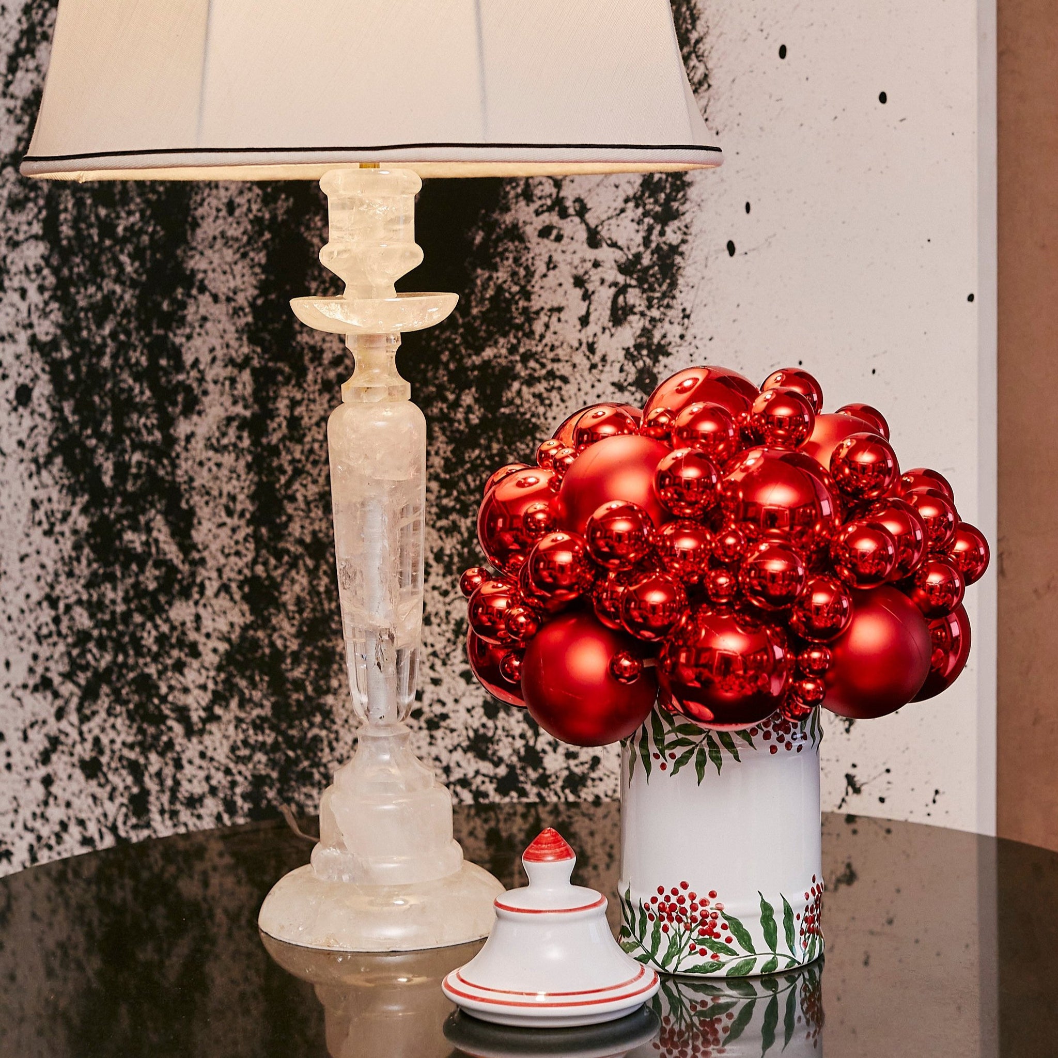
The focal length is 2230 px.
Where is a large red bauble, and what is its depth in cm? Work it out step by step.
Pixel: (584, 681)
Opposite edges: (540, 629), (628, 734)
Size in pixels = √((628 − 540)² + (734 − 629)²) = 137 px
Physical size ≈ 8.0 cm
Distance = focal length × physical size / size in pixels = 2230 × 8.0 / 137 = 130.2 cm
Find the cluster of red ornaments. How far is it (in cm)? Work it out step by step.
Pixel: (718, 562)
Opposite edges: (460, 583), (985, 549)
Size in pixels = √((985 − 460)² + (583 − 549)²) = 526 px
Physical size ≈ 30.7 cm
Distance = focal length × physical size / size in pixels = 2230 × 30.7 / 526 = 130.2 cm
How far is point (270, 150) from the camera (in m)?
1.283
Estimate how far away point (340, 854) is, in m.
1.520
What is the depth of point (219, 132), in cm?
129.6
